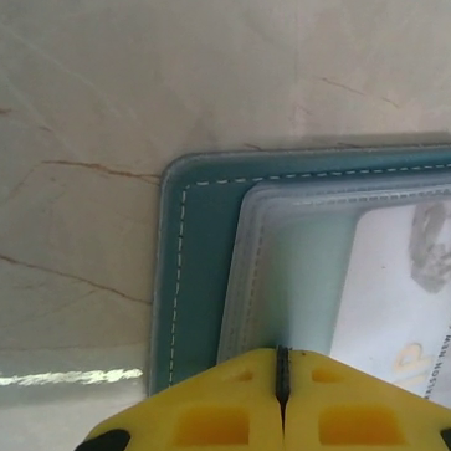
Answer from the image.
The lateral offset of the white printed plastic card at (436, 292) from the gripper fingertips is 0.035 m to the right.
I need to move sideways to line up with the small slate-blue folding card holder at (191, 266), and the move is 0.015 m to the left.
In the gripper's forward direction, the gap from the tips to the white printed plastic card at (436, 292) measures 0.021 m.
